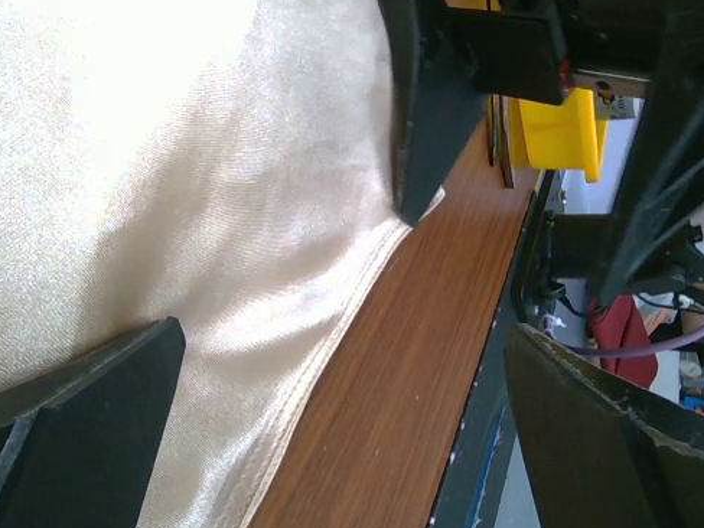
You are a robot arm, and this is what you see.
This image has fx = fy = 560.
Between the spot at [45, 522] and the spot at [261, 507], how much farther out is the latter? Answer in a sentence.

Compared with the spot at [45, 522], the spot at [261, 507] is farther from the lens by 10.8 cm.

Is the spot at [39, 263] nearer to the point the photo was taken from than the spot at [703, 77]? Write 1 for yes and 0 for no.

1

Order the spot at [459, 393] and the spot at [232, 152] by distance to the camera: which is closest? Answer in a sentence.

Comparing the spot at [459, 393] with the spot at [232, 152], the nearer to the camera is the spot at [232, 152].

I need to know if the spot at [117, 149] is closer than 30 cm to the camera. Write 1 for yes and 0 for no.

1

